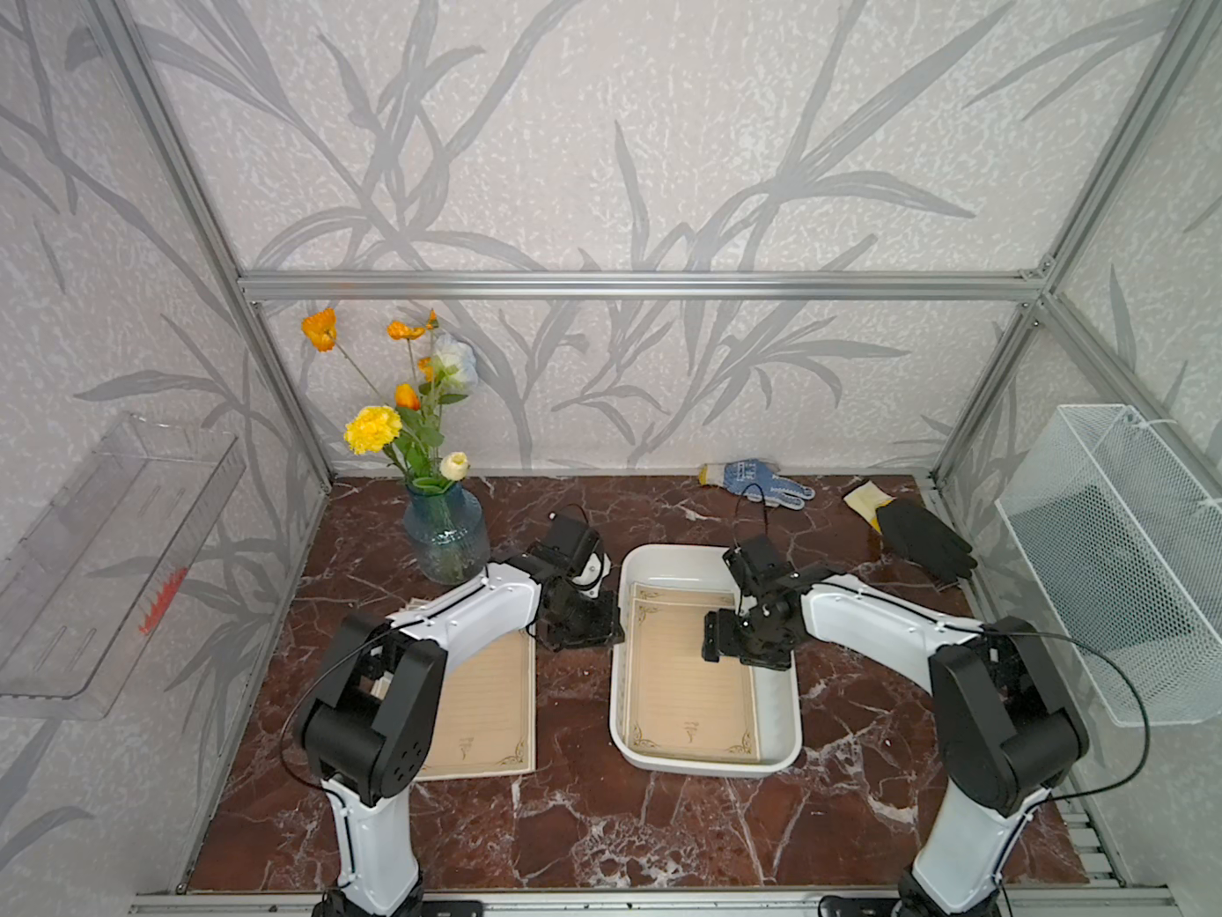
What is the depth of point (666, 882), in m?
0.79
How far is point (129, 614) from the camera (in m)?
0.61
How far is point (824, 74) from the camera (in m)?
0.78
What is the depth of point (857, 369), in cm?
110.8
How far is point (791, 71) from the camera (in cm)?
77.6
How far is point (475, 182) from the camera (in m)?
0.87
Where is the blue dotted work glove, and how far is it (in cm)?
(746, 477), 120.3 cm
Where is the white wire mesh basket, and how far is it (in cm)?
(1204, 634), 59.8 cm
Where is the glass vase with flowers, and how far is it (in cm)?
(449, 536), 99.8 cm
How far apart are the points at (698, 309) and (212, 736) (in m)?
0.96
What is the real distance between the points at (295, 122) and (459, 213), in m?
0.22
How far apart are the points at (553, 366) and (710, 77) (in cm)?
46.8
